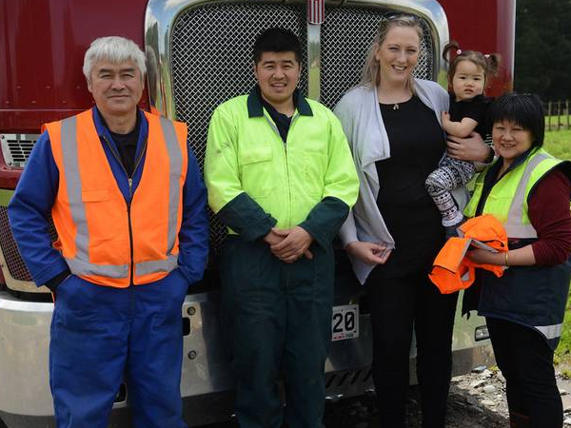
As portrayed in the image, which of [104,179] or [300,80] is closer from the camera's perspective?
[104,179]

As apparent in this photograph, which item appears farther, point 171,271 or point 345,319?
point 345,319

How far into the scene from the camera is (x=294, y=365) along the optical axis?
2930 millimetres

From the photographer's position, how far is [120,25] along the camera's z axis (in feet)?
9.08

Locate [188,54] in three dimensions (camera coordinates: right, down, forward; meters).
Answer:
(-0.40, -0.65, 2.95)

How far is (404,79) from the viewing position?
121 inches

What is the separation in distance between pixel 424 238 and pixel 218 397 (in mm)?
1108

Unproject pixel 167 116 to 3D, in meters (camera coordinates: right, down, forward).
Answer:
(-0.48, -0.39, 2.89)

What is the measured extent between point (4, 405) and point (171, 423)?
0.66 metres

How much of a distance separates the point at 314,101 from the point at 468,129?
67 cm

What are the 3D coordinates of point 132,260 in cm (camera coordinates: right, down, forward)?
(-55, 16, 258)

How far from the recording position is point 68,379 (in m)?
2.57

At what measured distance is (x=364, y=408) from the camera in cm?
401

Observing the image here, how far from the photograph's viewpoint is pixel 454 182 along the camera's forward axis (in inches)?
119

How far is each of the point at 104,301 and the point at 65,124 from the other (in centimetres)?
65

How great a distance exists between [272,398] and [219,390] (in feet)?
0.77

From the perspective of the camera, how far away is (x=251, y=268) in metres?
2.81

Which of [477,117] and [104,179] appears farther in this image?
[477,117]

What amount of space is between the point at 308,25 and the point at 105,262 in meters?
1.34

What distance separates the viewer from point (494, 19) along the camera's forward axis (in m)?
3.53

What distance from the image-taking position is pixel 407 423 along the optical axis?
382 cm
